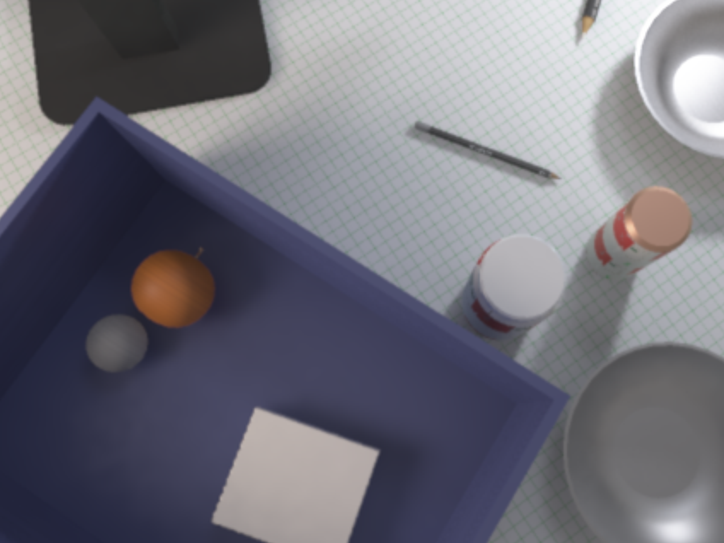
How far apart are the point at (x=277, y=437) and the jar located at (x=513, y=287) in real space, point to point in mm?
237 millimetres

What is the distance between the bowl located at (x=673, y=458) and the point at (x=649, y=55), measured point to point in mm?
379 millimetres

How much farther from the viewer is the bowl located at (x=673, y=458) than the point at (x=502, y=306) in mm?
102 millimetres

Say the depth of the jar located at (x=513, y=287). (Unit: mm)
567 millimetres

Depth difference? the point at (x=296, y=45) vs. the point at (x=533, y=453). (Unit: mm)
245 millimetres

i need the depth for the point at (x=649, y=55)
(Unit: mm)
719 millimetres

